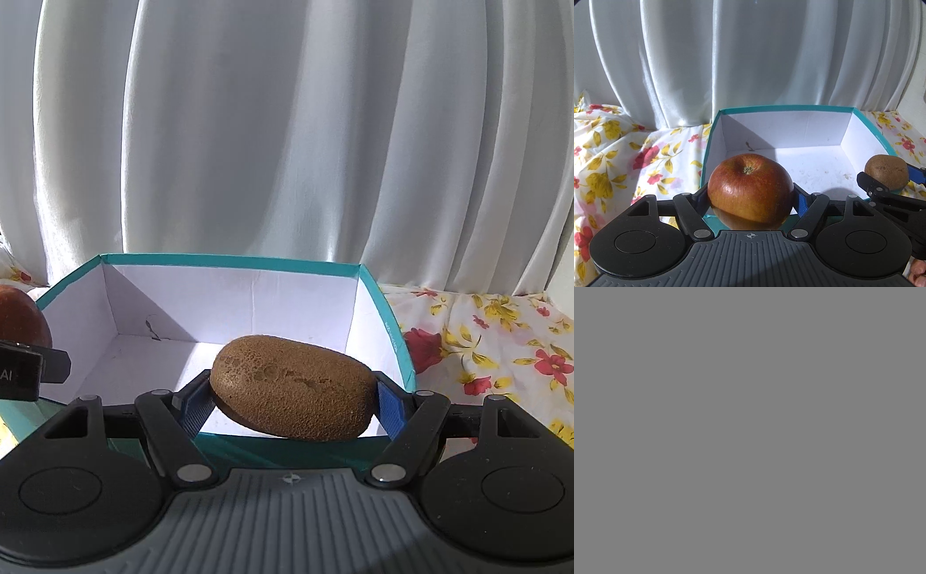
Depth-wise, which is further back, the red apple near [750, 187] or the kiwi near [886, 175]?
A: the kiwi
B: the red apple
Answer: A
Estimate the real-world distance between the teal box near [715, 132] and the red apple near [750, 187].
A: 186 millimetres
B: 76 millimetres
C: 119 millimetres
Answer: A
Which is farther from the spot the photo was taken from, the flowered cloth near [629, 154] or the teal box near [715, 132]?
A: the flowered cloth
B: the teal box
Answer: A
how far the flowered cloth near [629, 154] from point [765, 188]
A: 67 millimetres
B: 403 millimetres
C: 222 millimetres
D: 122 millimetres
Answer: B
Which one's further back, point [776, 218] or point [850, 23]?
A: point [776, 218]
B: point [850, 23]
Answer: B
